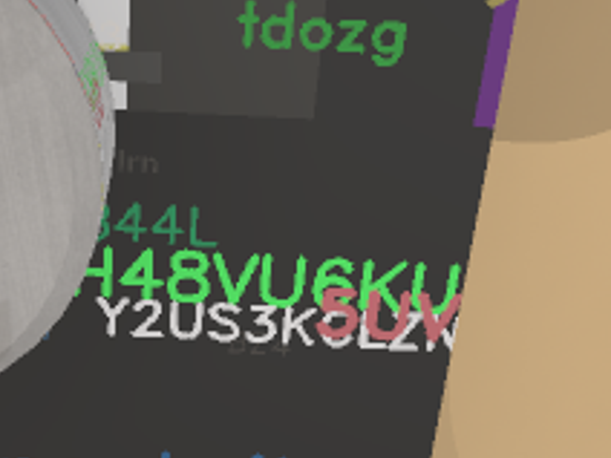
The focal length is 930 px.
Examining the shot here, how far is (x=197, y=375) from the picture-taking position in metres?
0.192

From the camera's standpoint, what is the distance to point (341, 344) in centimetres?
19.2

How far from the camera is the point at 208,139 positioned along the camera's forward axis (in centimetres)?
17.1

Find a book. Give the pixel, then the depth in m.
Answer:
[243, 44], 0.164 m

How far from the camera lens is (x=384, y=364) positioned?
19.5cm

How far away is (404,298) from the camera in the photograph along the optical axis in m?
0.189

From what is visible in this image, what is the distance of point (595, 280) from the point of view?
21.8 cm
